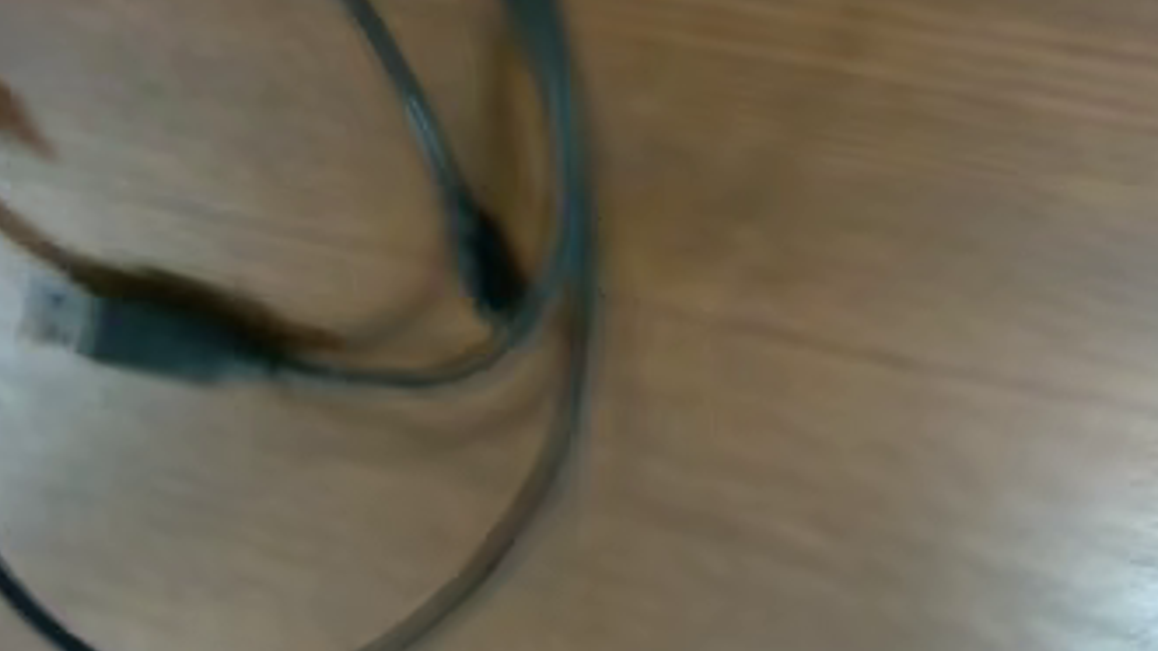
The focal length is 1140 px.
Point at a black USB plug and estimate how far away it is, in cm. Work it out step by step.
Pixel: (138, 320)
Edge pixels: (148, 374), (167, 277)
Span in pixels = sqrt((167 - 148)^2 + (374 - 277)^2) = 99 px
Real span ≈ 1.9 cm
Distance from the camera = focal length * real span / span in pixels = 1140 * 1.9 / 99 = 21.9 cm
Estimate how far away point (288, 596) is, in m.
0.238
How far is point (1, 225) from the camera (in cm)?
22.0
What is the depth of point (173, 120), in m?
0.205
